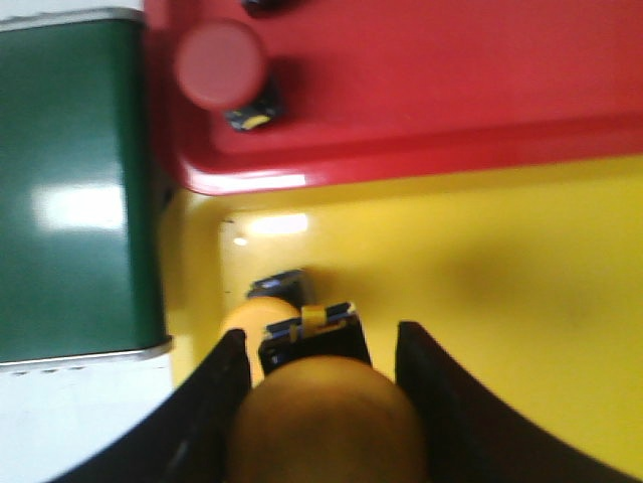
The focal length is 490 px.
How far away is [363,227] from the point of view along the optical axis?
11.13 inches

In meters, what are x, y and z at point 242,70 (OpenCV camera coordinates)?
(-0.032, -0.067, 0.210)

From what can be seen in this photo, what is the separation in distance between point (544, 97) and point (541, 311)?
0.118 m

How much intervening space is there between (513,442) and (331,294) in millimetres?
220

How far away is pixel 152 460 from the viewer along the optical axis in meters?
0.066

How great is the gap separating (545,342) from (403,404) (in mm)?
223

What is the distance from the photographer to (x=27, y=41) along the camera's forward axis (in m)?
0.220

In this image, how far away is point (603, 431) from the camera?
0.285 m

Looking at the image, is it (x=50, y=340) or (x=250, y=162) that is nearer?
(x=50, y=340)

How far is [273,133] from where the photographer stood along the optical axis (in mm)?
277

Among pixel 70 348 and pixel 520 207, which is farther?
pixel 520 207

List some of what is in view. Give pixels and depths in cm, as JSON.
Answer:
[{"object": "yellow button", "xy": [328, 423], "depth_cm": 8.6}, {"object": "red button", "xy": [218, 61], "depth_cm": 21.0}, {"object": "yellow tray", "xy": [503, 272], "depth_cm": 28.1}, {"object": "red tray", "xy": [453, 81], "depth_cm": 27.0}]

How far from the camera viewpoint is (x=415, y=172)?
0.807 feet

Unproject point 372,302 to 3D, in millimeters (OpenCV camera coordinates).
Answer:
(31, 42, 287)

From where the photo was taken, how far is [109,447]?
70 mm

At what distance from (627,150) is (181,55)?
215mm

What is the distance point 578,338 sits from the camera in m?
0.281

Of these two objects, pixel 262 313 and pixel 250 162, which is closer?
pixel 262 313
